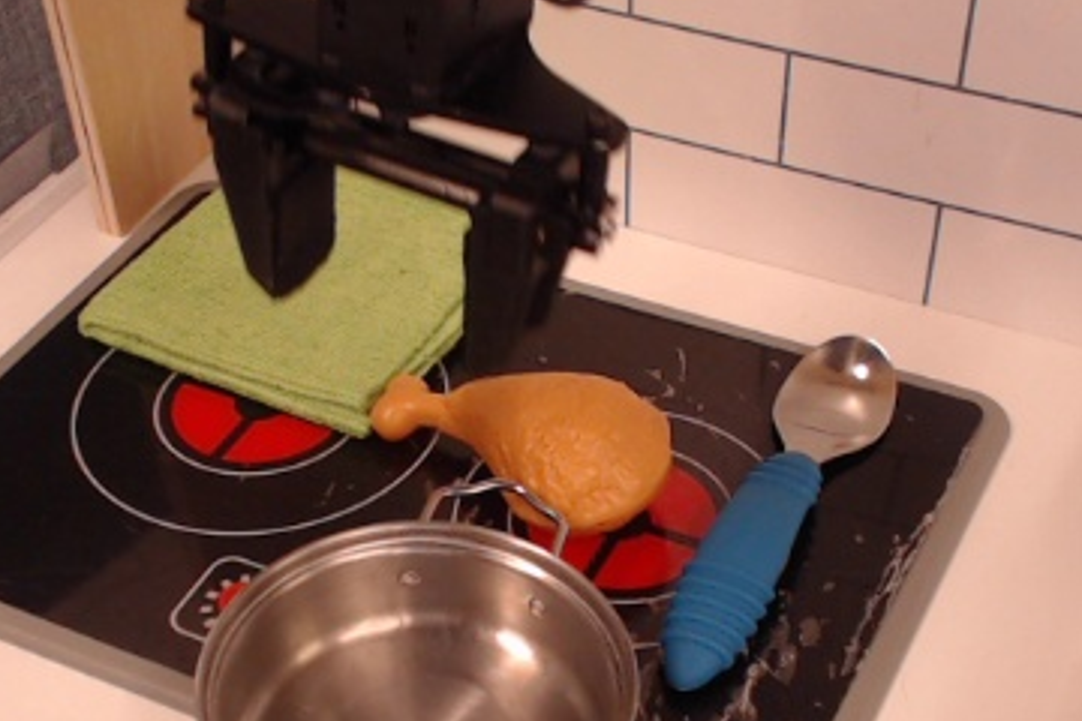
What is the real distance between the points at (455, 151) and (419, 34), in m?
0.036
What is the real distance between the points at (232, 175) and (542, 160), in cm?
7.3
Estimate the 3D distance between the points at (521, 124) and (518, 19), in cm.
3.8
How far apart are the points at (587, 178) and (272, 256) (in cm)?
8.4
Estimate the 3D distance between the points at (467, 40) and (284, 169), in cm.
5.8
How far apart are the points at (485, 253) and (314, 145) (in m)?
0.049
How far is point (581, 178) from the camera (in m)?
0.376
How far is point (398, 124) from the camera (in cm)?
39.9
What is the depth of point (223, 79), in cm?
39.8
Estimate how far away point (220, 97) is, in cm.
39.5
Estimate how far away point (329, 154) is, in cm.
40.1
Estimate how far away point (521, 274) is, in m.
0.385
